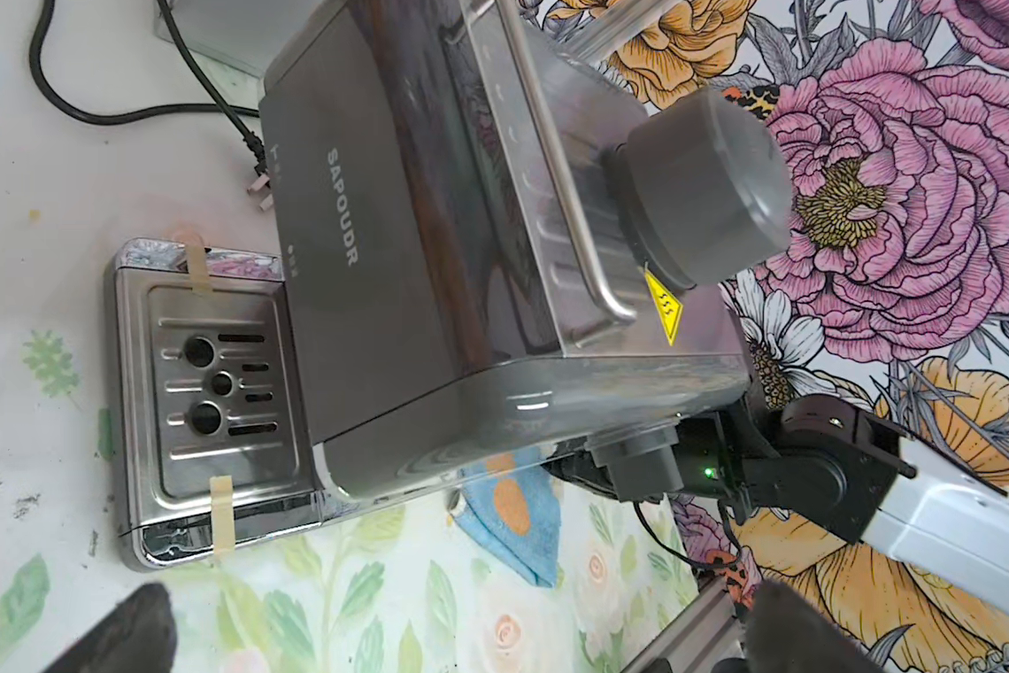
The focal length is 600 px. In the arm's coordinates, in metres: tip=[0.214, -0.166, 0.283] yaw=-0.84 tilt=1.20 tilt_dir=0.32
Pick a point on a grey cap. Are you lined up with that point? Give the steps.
Grey cap: pixel (702, 185)
Spot straight below the gripper: (19, 657)
Offset right in the picture ≈ 0.104 m
Offset up in the picture ≈ 0.136 m
Picture right, in the arm's axes = (cos(yaw), sin(yaw)) = (cos(-0.84), sin(-0.84)) = (0.667, -0.745)
Picture up, in the arm's axes = (-sin(yaw), cos(yaw)) = (0.745, 0.667)
Move = offset right * picture right + offset up * picture up = 0.104 * (0.667, -0.745) + 0.136 * (0.745, 0.667) = (0.171, 0.013) m
New position = tip + move = (0.214, -0.166) + (0.171, 0.013) = (0.385, -0.153) m
Length of the move = sqrt(0.171^2 + 0.013^2) = 0.171 m
Lined up (within 0.02 m)? 0.171 >= 0.02, so no
